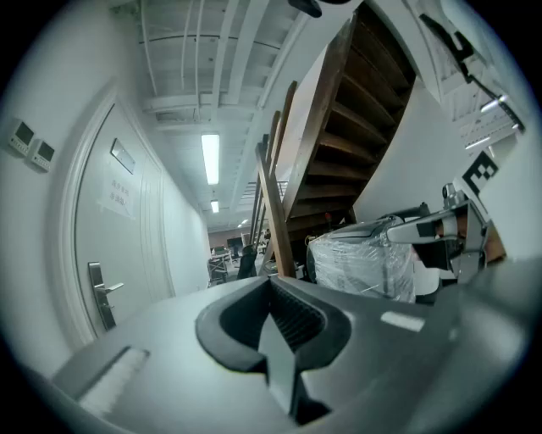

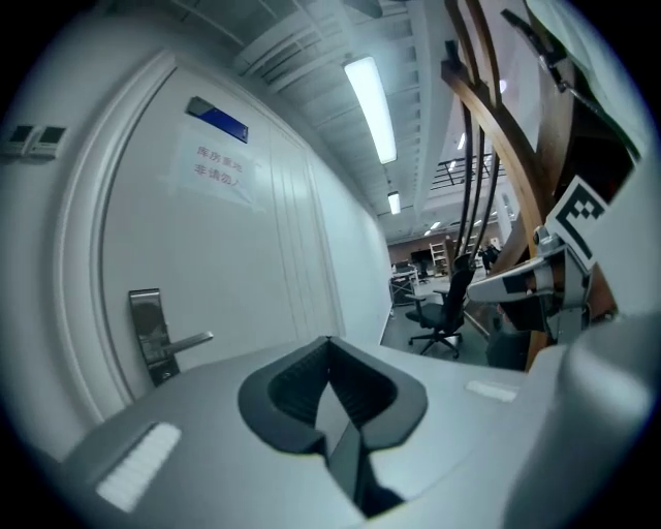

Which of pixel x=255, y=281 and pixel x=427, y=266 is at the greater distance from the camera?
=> pixel x=427, y=266
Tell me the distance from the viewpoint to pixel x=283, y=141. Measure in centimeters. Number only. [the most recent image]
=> 75.1
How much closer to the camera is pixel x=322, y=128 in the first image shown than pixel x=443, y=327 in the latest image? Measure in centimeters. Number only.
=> 48.2
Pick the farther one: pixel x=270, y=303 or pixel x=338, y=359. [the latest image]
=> pixel x=270, y=303
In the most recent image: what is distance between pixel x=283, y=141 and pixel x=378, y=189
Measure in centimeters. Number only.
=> 233.3
